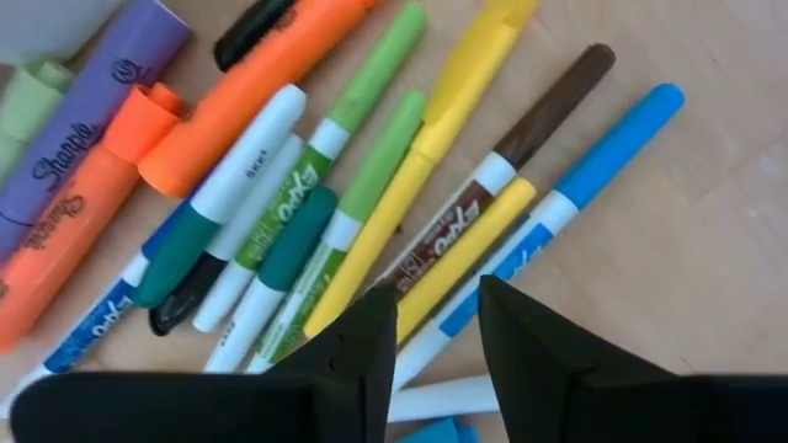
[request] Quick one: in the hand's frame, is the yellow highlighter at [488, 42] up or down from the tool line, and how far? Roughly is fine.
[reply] up 7 cm
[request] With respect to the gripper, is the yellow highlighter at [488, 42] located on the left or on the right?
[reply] right
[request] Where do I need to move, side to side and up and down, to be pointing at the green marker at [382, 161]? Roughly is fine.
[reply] left 2 cm, then up 3 cm
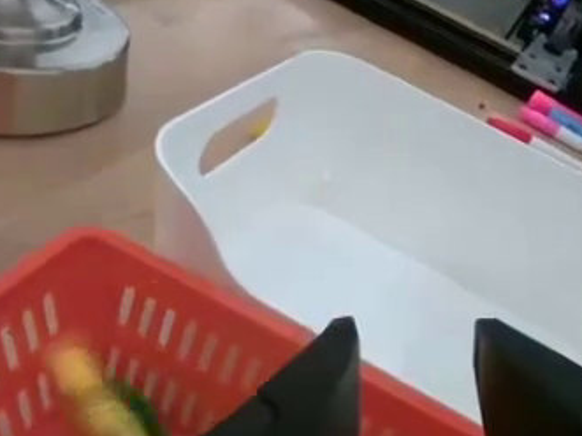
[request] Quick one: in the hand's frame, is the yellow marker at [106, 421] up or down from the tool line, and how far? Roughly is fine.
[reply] down 5 cm
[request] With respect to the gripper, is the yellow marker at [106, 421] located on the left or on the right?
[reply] left
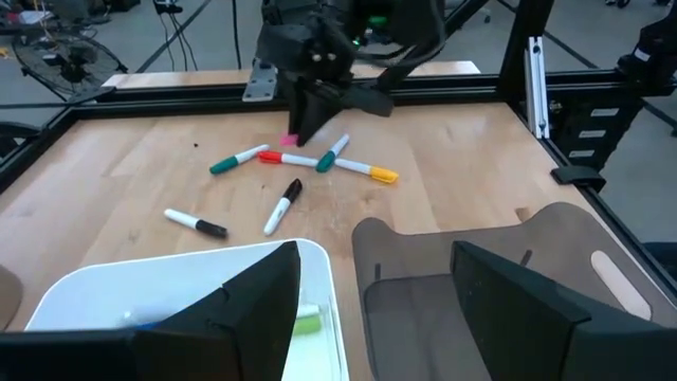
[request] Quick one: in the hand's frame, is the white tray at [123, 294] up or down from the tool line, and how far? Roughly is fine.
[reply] down 11 cm
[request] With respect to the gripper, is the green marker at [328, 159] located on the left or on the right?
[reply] left
